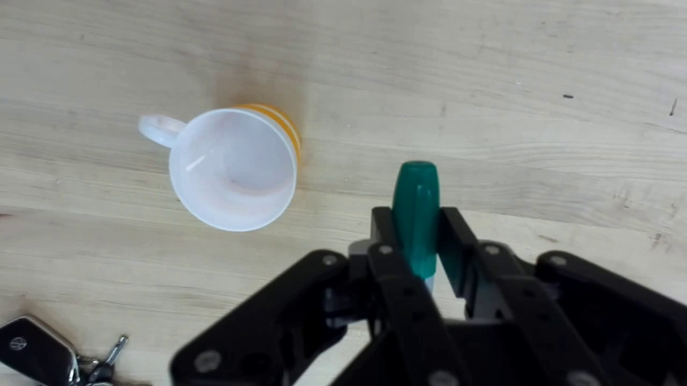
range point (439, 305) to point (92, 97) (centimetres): 33
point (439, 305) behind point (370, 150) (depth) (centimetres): 5
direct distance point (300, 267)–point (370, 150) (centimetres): 21
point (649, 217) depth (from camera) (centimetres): 34
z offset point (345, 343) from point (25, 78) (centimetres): 9
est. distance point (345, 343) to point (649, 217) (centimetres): 29
